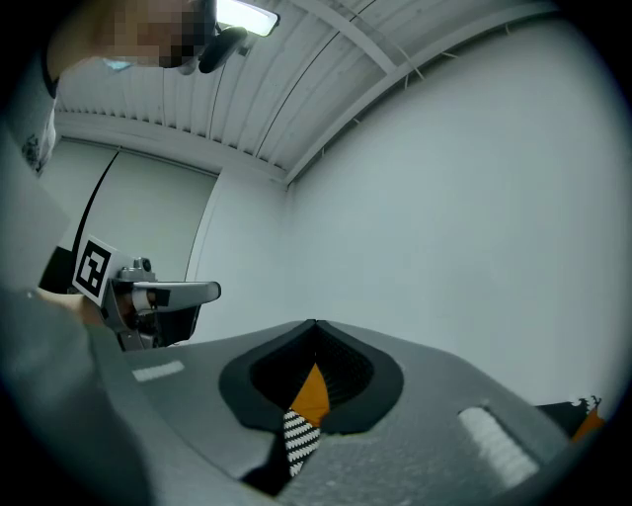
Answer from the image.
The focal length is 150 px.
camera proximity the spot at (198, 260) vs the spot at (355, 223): the spot at (355, 223)
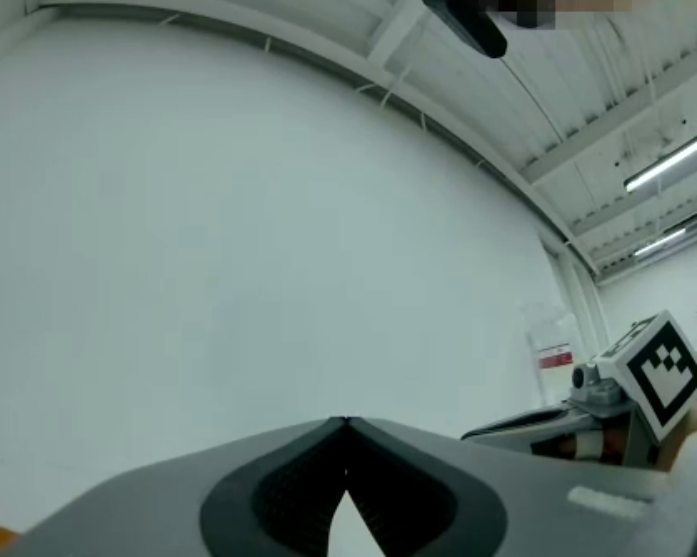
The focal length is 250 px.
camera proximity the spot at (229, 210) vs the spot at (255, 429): the spot at (255, 429)
